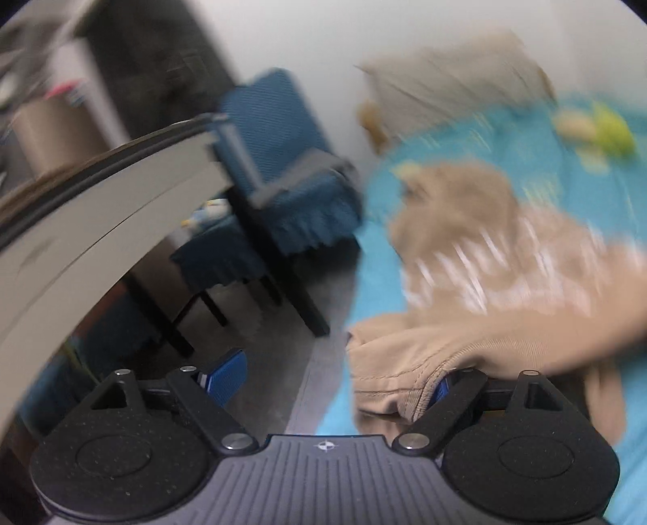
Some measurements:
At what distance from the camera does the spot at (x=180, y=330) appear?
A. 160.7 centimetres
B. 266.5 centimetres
A
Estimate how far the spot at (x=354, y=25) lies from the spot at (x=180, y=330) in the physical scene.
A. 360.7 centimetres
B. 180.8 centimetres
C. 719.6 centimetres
B
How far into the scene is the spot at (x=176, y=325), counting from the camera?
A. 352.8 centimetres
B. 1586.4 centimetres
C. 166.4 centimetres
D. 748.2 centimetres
C
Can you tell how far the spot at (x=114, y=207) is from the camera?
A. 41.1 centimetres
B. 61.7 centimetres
A
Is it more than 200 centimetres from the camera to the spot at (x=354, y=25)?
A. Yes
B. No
B
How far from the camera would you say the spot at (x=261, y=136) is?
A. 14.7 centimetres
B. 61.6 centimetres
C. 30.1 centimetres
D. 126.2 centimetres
D
